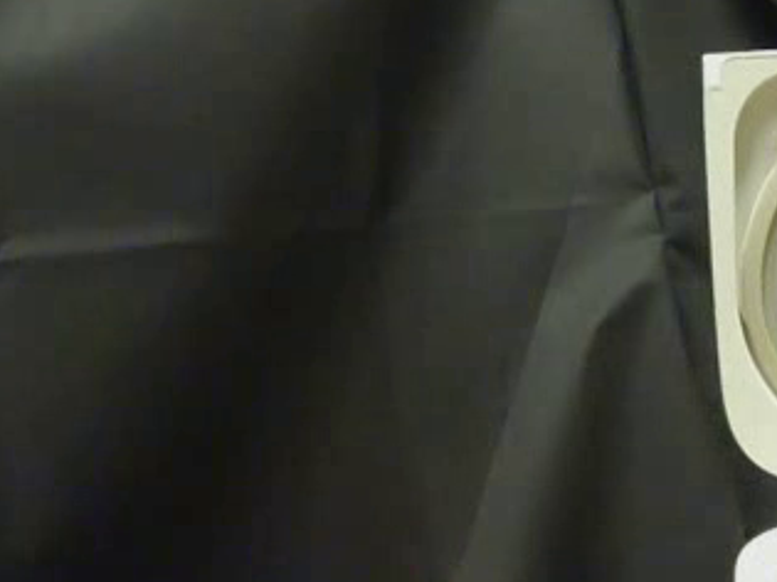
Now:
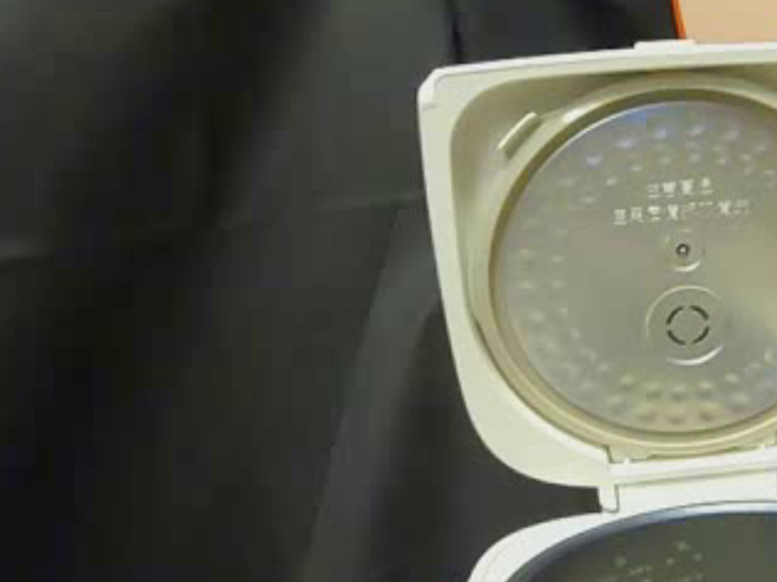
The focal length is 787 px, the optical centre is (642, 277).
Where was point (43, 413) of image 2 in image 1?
[194, 407]
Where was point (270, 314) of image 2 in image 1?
[440, 314]
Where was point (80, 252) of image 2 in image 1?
[246, 240]
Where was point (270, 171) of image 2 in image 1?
[444, 168]
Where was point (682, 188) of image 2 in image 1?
out of view
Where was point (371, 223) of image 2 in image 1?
[541, 226]
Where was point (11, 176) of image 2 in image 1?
[174, 156]
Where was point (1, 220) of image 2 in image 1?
[161, 202]
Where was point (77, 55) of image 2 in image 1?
[248, 36]
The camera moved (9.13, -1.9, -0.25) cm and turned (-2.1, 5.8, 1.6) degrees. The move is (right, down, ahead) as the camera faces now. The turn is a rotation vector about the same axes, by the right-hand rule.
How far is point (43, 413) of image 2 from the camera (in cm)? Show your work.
Same point in image 1: (194, 407)
Lens distortion: too large to triangulate
Estimated depth ~ 48.3 cm
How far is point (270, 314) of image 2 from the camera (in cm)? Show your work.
Same point in image 1: (440, 314)
Lens distortion: too large to triangulate
Estimated depth ~ 65.1 cm
